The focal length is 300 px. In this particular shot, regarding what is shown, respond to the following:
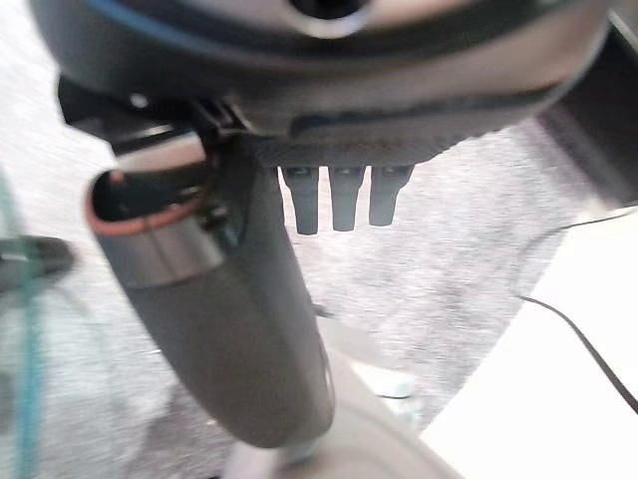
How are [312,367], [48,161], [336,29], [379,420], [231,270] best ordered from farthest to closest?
[48,161] → [379,420] → [312,367] → [231,270] → [336,29]

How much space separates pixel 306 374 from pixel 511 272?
637 mm

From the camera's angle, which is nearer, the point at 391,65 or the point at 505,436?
the point at 391,65

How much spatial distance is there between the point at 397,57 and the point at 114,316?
0.592 m

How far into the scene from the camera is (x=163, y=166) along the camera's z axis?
0.182 ft

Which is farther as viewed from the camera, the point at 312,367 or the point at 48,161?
the point at 48,161

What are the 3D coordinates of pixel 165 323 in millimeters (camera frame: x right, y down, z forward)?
(-34, 16, 66)

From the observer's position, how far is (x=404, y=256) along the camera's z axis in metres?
0.565

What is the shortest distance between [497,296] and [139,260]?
657 mm

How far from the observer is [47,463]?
0.450 meters

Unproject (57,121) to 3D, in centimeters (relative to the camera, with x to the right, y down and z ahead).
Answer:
(-45.7, -22.5, 51.8)

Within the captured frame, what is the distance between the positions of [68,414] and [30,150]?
0.445m

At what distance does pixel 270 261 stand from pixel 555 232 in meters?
0.747

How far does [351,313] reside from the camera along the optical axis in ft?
1.767

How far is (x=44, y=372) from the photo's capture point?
0.468 metres

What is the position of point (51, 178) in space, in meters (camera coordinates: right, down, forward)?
(-0.461, -0.124, 0.513)

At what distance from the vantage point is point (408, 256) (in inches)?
22.30

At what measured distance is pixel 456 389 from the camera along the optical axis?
549 millimetres

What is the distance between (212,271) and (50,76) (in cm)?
71.8

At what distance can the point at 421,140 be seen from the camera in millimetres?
62

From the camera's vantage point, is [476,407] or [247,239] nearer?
[247,239]

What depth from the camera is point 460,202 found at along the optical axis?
59.4cm

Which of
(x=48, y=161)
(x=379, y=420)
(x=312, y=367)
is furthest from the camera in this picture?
(x=48, y=161)
